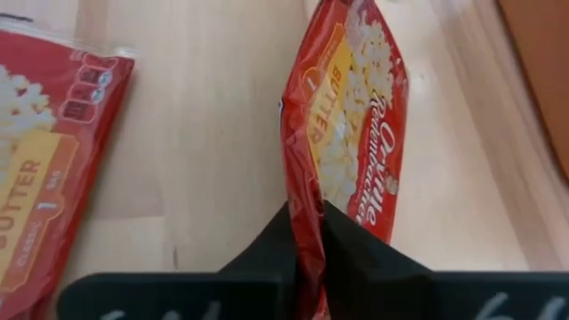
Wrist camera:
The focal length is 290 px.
For my depth test, please say which of pixel (420, 119) and pixel (416, 208) is the farther object. Answer in a sentence.
Of the pair pixel (420, 119) and pixel (416, 208), the one farther out is pixel (420, 119).

How far back from the lens is pixel (533, 216), in centimetres? Answer in a sentence.
The estimated depth of pixel (533, 216) from the camera is 18.3 cm.

Which one is closer to the lens, pixel (561, 225) or pixel (146, 255), in this image? Answer in a sentence.
Comparing how far pixel (561, 225) and pixel (146, 255) are from the camera, the nearer is pixel (146, 255).

How far back from the lens is pixel (247, 225), in centimetres? Answer in a sentence.
The camera is separated from pixel (247, 225) by 13.8 cm.

Find the distance between pixel (210, 105) and the camera. Answer in centimetres. Answer in a sentence.
From where the picture was taken, pixel (210, 105) is about 15.6 cm away.

